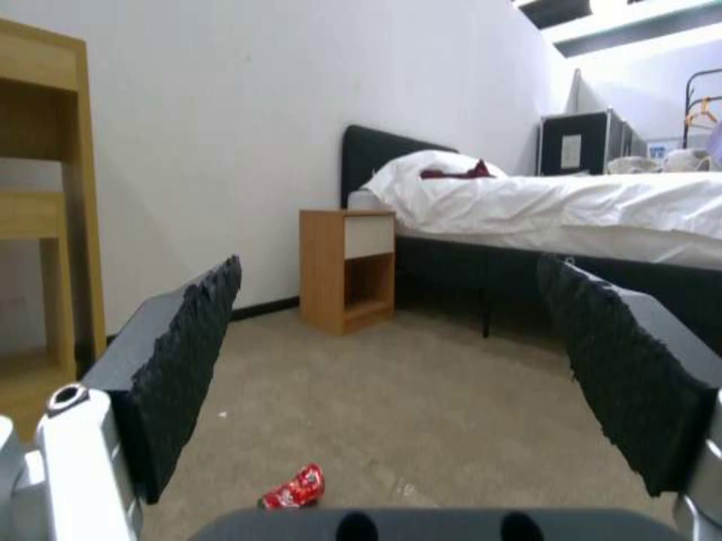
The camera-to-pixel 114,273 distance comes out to 1.54 metres.
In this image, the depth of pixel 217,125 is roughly 1.81 metres.
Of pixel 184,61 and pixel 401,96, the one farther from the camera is pixel 401,96.
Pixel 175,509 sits 0.77 metres from the camera.
